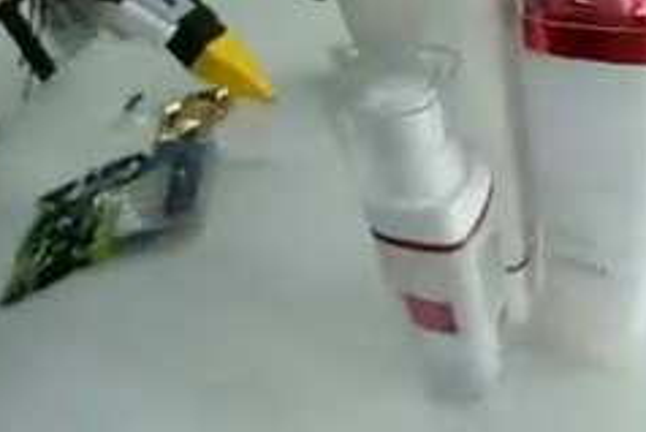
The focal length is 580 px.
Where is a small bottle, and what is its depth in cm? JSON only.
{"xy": [427, 188], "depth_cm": 13.0}
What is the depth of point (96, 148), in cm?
44.3
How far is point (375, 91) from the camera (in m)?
0.122
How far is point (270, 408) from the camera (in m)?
0.222
